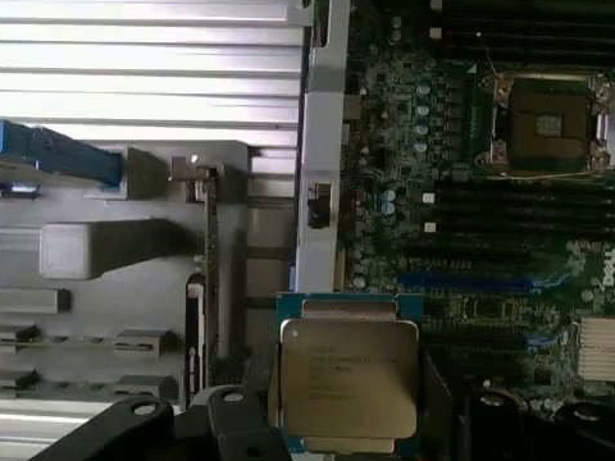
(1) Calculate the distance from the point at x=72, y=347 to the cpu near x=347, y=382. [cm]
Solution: 32.2 cm
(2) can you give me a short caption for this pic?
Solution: gripper holding a cpu over an open computer
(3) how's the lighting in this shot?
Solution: it's uneven, with bright metal on the left and a fairly dark circuit board on the right.
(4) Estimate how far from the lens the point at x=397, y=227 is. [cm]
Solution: 37.1 cm from the camera.
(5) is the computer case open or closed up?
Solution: open, insides showing
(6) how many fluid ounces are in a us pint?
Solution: 16 fluid ounces
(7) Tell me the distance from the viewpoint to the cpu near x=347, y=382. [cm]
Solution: About 14.3 cm.
